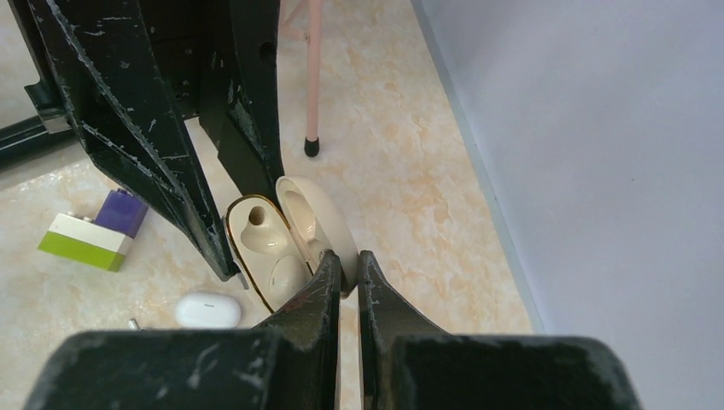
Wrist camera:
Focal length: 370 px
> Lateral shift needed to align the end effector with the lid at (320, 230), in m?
0.011 to the left
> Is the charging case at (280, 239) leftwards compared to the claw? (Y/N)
Y.
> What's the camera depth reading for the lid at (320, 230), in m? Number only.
0.135
